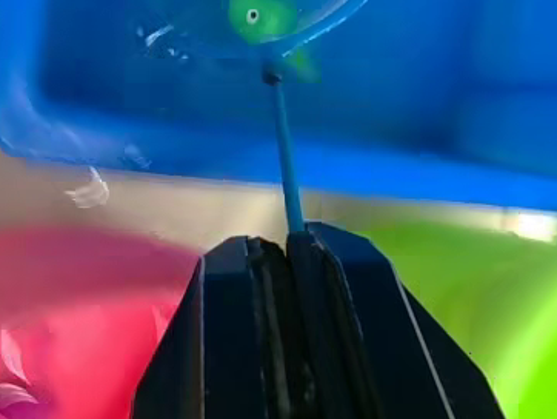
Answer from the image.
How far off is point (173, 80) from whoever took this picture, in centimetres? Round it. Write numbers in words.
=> seventeen centimetres
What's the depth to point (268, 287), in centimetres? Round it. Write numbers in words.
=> seven centimetres
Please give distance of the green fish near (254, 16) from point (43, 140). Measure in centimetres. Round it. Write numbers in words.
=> nine centimetres
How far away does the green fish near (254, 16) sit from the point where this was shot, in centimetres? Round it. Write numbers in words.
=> eighteen centimetres
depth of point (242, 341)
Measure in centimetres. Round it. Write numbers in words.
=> six centimetres
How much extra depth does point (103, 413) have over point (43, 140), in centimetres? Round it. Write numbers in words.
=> seven centimetres
